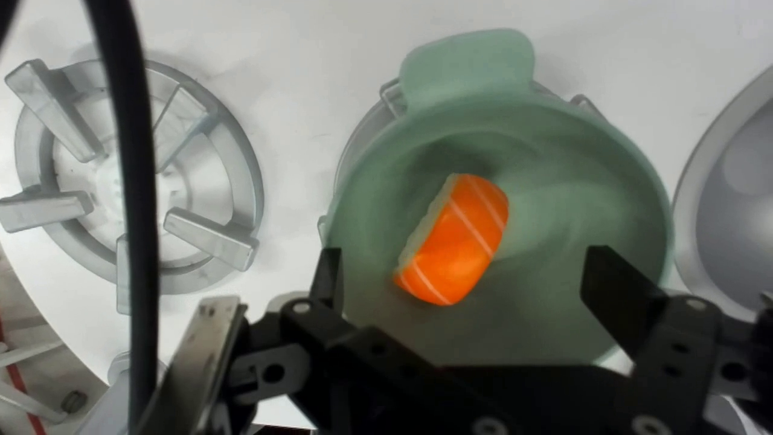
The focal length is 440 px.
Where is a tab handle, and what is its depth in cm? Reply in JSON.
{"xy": [468, 69], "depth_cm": 12.4}
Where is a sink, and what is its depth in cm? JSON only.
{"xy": [737, 199], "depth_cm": 21.9}
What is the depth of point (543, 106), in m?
0.129
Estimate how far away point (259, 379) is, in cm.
11.3
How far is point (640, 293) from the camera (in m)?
0.127
